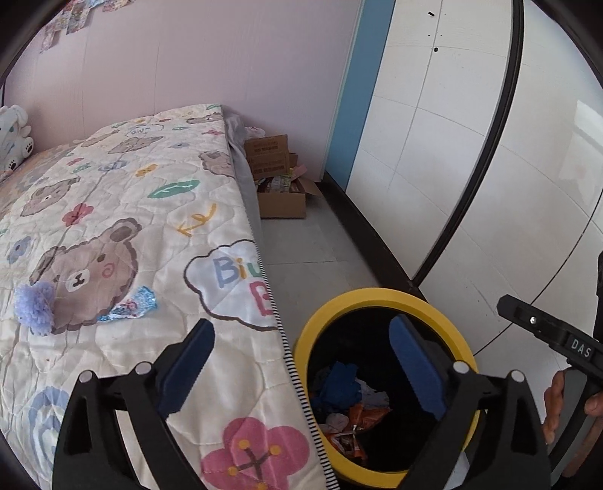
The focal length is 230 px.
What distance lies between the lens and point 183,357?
77 millimetres

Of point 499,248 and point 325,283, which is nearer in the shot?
point 499,248

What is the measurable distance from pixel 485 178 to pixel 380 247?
2.045 feet

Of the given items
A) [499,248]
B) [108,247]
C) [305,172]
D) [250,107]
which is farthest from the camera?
[305,172]

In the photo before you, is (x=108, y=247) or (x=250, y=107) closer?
(x=108, y=247)

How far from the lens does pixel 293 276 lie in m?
1.076

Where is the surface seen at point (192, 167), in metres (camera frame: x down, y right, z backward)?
(-0.208, -0.255, -0.473)

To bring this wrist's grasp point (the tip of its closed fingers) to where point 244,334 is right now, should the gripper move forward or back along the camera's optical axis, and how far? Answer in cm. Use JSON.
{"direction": "forward", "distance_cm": 8.4}

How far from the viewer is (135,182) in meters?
0.404

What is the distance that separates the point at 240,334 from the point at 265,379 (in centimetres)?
5.2

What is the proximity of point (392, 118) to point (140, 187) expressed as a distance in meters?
1.031

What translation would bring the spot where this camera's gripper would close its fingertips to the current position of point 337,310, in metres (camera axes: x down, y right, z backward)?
(0.034, 0.046, -0.157)

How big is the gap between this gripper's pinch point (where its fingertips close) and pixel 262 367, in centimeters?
9.8

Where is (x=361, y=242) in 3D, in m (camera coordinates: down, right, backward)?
(-0.076, 0.330, -1.252)

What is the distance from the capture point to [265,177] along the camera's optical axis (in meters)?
1.345

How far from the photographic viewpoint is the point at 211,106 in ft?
3.593

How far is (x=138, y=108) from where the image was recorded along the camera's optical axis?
978 mm

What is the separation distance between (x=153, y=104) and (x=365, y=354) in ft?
5.495

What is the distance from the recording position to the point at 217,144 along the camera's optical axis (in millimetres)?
626

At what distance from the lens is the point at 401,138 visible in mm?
851

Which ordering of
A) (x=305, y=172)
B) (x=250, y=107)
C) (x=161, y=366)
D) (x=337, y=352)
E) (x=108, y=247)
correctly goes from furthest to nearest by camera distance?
(x=305, y=172) → (x=250, y=107) → (x=337, y=352) → (x=108, y=247) → (x=161, y=366)

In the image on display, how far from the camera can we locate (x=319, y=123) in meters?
1.405

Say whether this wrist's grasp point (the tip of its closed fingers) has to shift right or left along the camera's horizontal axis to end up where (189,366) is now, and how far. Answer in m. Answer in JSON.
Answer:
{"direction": "left", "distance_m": 0.046}

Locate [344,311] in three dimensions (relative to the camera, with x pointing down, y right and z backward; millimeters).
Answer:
(73, 57, -298)

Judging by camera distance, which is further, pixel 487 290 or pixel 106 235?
pixel 487 290

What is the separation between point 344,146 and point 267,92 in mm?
611

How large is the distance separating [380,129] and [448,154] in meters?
0.450
